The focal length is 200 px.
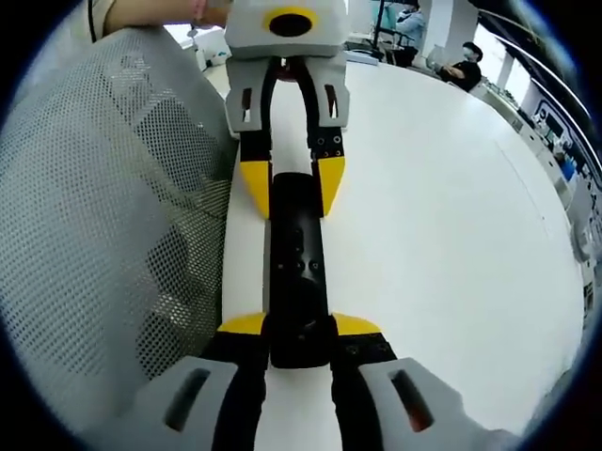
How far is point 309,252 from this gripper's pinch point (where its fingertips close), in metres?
0.039

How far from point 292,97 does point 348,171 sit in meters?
0.202

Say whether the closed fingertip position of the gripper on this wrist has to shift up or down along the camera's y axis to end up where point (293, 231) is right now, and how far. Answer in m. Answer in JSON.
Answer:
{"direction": "up", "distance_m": 0.051}

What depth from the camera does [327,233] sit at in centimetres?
16.5

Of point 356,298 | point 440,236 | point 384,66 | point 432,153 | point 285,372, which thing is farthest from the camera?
point 384,66

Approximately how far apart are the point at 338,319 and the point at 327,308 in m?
0.028

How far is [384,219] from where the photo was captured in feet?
0.560

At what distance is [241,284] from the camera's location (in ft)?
0.469

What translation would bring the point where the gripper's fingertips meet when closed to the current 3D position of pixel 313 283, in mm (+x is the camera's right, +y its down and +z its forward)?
(-2, -17, 1)

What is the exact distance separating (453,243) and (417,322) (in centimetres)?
9.2

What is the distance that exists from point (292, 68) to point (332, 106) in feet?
0.163

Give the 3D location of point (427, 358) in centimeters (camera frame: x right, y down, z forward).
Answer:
(10.3, 10.6, 10.7)

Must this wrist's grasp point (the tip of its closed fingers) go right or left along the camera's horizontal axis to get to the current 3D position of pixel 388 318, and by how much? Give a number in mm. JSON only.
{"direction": "right", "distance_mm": 57}

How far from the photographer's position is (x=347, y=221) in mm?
170

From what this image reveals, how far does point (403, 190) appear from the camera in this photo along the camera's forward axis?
18.8 centimetres

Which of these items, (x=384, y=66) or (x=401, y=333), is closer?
(x=401, y=333)

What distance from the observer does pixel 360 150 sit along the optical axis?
8.56 inches

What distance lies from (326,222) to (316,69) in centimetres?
12.5

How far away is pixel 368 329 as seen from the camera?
84 millimetres

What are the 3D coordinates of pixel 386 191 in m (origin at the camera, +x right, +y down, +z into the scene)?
(0.089, -0.036, 0.187)

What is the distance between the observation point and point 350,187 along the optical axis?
189 mm

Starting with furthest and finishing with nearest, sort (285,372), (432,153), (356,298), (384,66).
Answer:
(384,66)
(432,153)
(356,298)
(285,372)

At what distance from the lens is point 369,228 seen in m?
0.166

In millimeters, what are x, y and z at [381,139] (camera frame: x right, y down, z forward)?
(110, -117, 232)

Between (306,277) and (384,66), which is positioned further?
(384,66)

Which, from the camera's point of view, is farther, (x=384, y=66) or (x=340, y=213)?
(x=384, y=66)

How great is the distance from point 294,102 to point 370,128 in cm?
13.1
